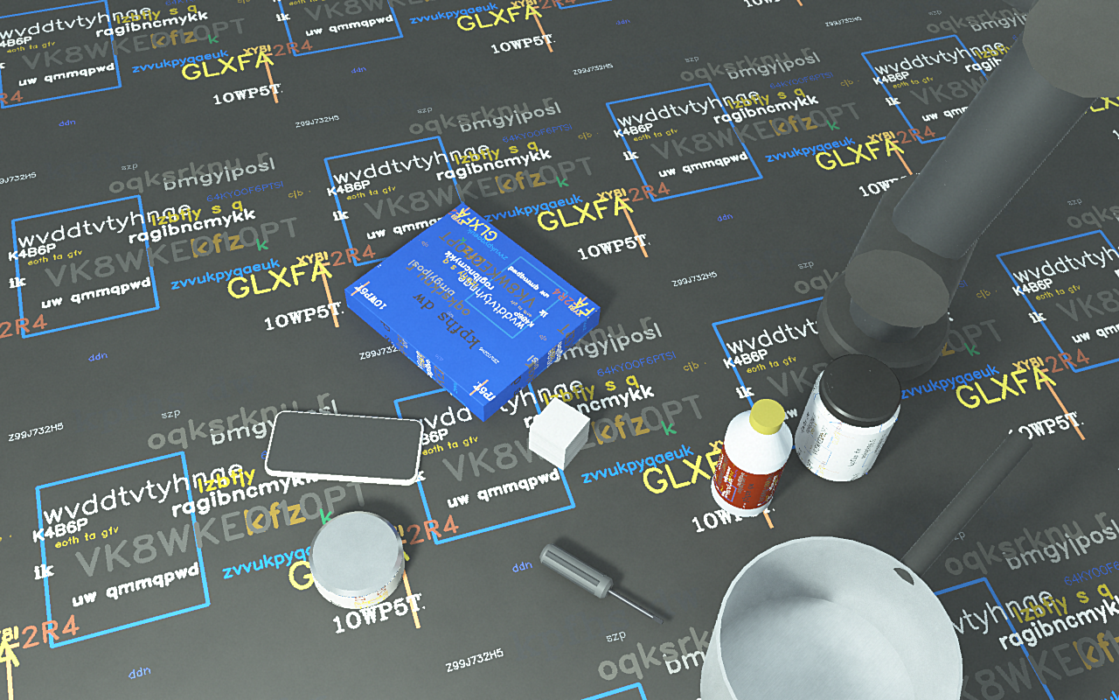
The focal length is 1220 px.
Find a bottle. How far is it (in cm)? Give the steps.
Position in the image: (752, 459)
Endpoints: (722, 447), (784, 467)
Apparent size = √((784 - 722)² + (467 - 447)²) = 65 px
Real size ≈ 5.8 cm
Depth = focal length · real size / apparent size = 1220 · 5.8 / 65 = 108.9 cm
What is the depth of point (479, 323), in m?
1.263
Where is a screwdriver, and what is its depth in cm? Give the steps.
Position in the image: (585, 576)
Endpoints: (543, 550), (662, 622)
Apparent size = √((662 - 543)² + (622 - 550)²) = 139 px
Real size ≈ 12.6 cm
Depth = focal length · real size / apparent size = 1220 · 12.6 / 139 = 110.6 cm
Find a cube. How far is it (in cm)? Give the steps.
Position in the image: (559, 433)
Endpoints: (542, 457), (574, 410)
Apparent size = √((574 - 542)² + (457 - 410)²) = 57 px
Real size ≈ 5.6 cm
Depth = focal length · real size / apparent size = 1220 · 5.6 / 57 = 119.9 cm
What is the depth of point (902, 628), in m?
1.080
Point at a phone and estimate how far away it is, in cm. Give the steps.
Position in the image: (344, 448)
Endpoints: (269, 442), (420, 453)
Apparent size = √((420 - 269)² + (453 - 442)²) = 151 px
Real size ≈ 14.9 cm
Depth = focal length · real size / apparent size = 1220 · 14.9 / 151 = 120.4 cm
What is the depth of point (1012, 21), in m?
1.626
